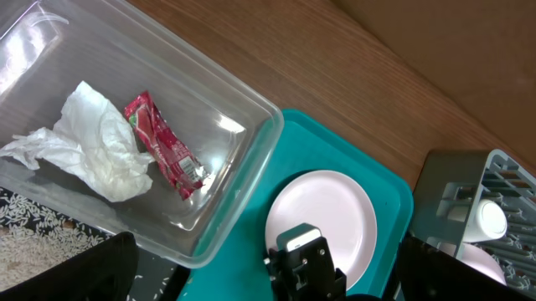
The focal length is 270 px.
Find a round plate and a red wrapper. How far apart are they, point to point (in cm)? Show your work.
Round plate: at (324, 201), depth ≈ 41.8 cm
Red wrapper: at (181, 168), depth ≈ 32.1 cm
Offset in the image plane ≈ 19.7 cm
Depth offset = 41.8 − 32.1 = 9.7 cm
Straight-line distance = √(offset in the image plane² + depth offset²) = √(19.7² + 9.7²) = 22.0 cm
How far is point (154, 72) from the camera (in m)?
0.35
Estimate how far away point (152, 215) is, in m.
0.34
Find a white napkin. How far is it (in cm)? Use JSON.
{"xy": [88, 145], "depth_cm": 28.5}
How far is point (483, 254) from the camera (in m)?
0.40
